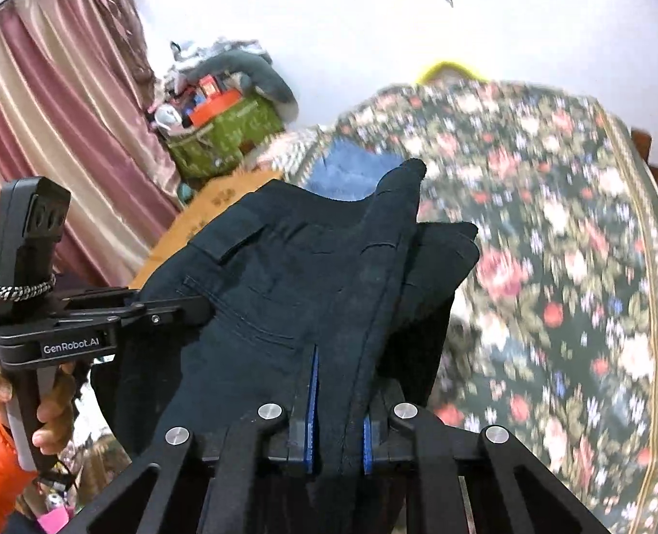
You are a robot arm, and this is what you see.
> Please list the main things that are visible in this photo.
The photo shows a black garment, black grippers, a hand, a floral bed cover, a folded blue cloth, striped curtains and a green container filled with assorted items.
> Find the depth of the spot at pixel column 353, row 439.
~73 mm
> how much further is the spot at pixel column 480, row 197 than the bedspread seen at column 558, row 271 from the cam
~67 mm
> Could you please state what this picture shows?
The picture shows a black garment being held by black grippers in front of a bed with a floral cover.
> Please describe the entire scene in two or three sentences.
A black garment is held up by black grippers in the foreground, and part of a hand holding a gripper device appears at the left. Behind it lies a bed cover with a floral pattern, with a folded blue cloth resting nearby. Shiny striped curtains and a heaped green container stand at the upper left against a pale wall.
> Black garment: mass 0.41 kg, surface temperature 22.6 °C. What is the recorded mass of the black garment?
The recorded mass of the black garment is 0.41 kg.
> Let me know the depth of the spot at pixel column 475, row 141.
~510 mm
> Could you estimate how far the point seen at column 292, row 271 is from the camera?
~184 mm
